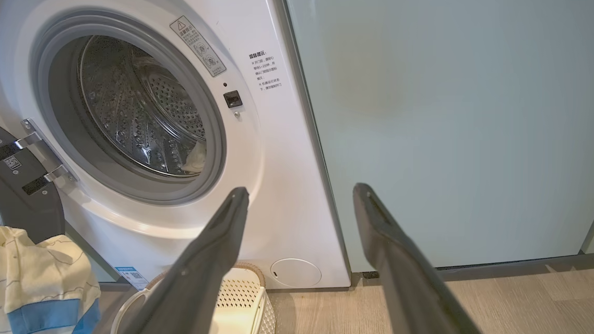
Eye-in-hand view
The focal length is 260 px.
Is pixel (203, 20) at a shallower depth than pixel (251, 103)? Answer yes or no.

yes

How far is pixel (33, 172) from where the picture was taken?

17.8in

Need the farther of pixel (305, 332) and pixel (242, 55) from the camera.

pixel (305, 332)

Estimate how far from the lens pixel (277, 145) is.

15.0in

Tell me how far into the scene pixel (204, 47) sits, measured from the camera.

13.0in

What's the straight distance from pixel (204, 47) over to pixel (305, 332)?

22.3in

